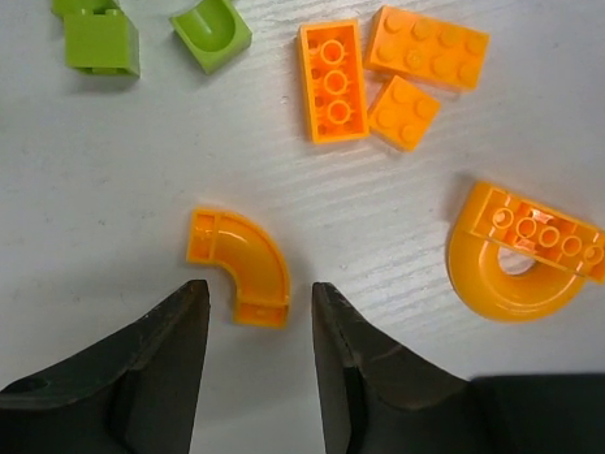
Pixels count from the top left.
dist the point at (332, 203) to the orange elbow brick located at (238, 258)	33 mm
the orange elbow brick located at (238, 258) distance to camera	150 mm
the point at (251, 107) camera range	149 mm
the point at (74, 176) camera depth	146 mm
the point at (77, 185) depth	146 mm
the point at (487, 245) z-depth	157 mm
